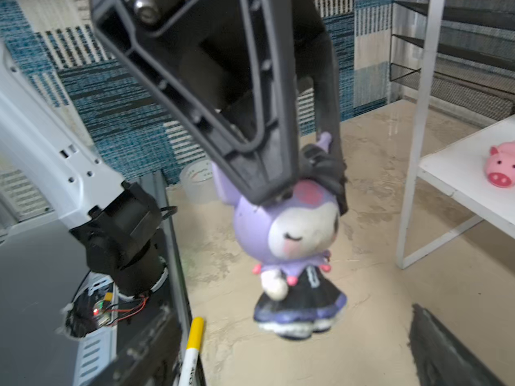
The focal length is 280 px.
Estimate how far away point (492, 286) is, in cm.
35.2
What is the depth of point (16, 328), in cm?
37.7
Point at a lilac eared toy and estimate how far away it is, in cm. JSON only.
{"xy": [287, 232], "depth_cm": 7.9}
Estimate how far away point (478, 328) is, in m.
0.315
